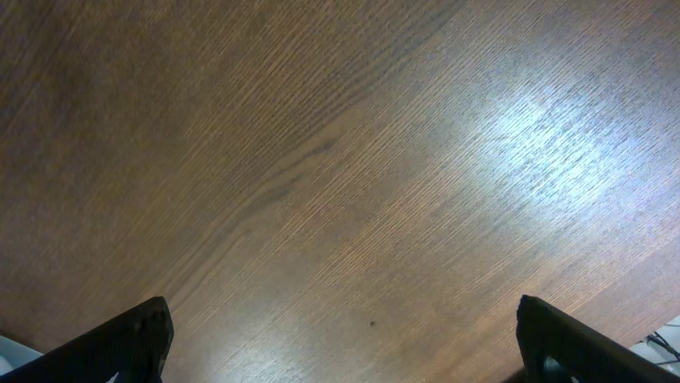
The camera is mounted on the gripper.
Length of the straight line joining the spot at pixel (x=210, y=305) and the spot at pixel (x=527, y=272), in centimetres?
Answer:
~28.5 centimeters.
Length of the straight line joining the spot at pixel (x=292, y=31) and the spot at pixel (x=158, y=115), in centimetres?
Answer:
~10.8 centimeters.
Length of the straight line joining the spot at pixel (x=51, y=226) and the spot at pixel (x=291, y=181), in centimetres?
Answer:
~18.7 centimeters.
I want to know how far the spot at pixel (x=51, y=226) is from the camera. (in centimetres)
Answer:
~26.1 centimeters.
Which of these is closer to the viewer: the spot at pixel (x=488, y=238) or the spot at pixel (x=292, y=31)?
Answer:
The spot at pixel (x=292, y=31).
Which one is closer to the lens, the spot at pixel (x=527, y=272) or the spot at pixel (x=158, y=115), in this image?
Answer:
The spot at pixel (x=158, y=115).
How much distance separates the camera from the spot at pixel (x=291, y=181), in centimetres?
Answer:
~26.1 centimeters.
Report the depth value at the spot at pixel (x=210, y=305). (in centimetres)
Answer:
~30.0 centimeters.
